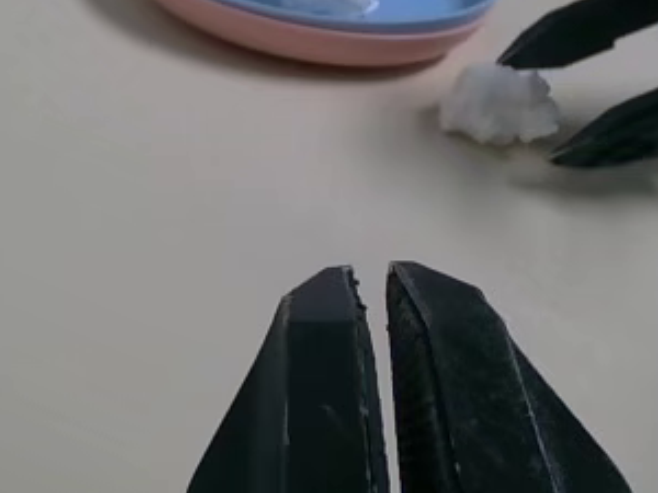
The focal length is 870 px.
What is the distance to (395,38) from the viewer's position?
37.5 centimetres

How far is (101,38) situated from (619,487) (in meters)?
0.34

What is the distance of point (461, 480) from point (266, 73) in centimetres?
31.7

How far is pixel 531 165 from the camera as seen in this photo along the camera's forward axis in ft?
1.13

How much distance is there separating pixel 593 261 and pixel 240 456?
0.822 feet

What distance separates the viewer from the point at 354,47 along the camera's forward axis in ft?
1.22

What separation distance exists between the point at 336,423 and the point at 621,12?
325 mm

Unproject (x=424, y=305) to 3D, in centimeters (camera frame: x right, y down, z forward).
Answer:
(0.9, 0.6, 8.3)

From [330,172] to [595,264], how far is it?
0.10m

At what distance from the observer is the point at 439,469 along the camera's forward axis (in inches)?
2.61

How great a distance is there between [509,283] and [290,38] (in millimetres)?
156

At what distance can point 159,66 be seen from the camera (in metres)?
0.35

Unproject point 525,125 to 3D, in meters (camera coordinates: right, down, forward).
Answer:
(0.080, -0.049, 0.355)

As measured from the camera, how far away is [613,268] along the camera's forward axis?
0.975ft

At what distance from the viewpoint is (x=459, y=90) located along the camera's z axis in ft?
1.17

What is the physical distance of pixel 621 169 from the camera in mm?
353

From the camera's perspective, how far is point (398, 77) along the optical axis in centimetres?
38.7

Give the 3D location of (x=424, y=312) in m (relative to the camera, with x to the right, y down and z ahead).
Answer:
(0.009, 0.006, 0.082)
